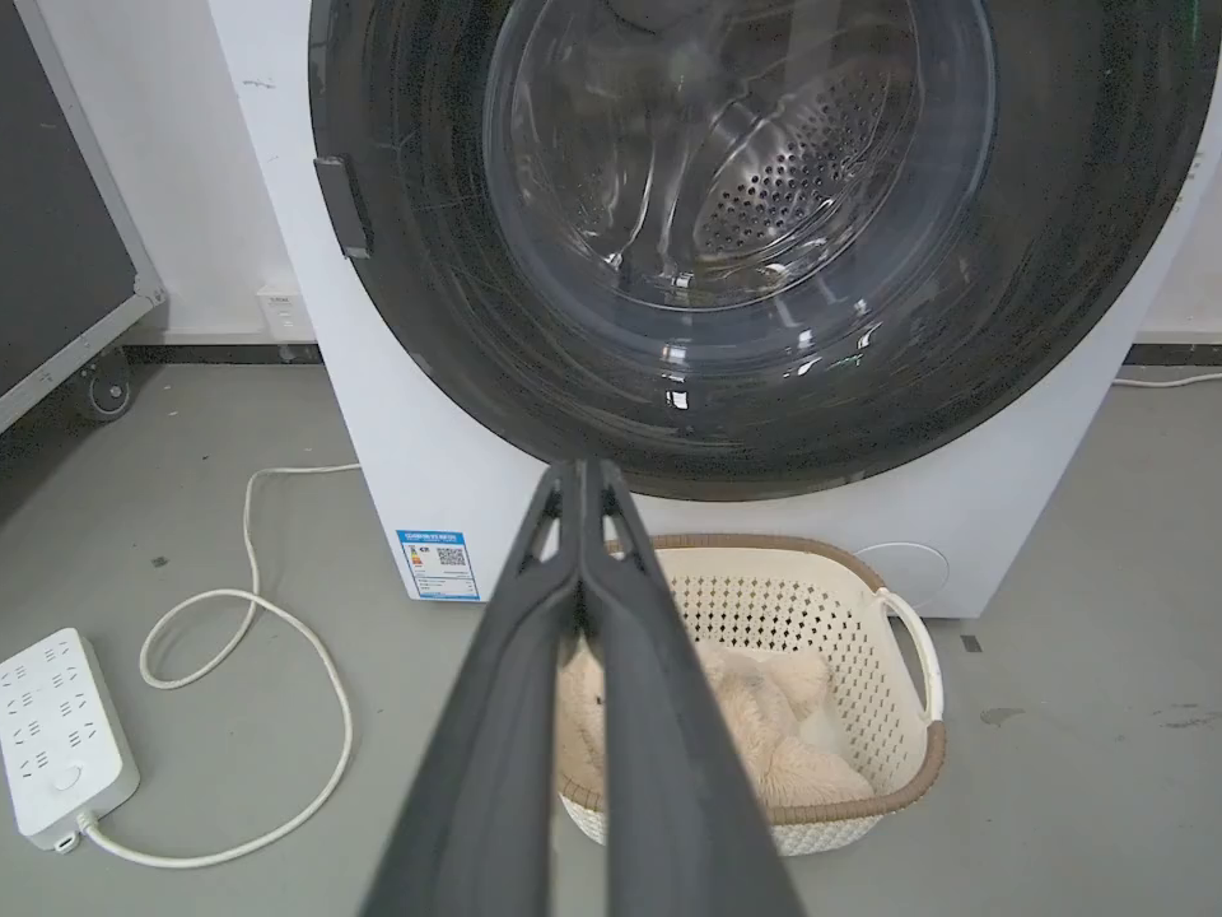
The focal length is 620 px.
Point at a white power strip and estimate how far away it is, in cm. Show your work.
Location: (69, 762)
Opposite edges: (3, 763), (118, 720)
Size in the image = sqrt((118 - 3)^2 + (763 - 720)^2) = 123 px
Physical size: about 11.0 cm
Depth = focal length * physical size / size in the image = 620 * 11.0 / 123 = 55.4 cm
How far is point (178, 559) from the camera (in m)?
0.806
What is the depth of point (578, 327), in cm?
47.0
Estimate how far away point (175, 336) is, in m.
1.171
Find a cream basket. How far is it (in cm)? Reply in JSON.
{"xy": [775, 594], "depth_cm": 58.2}
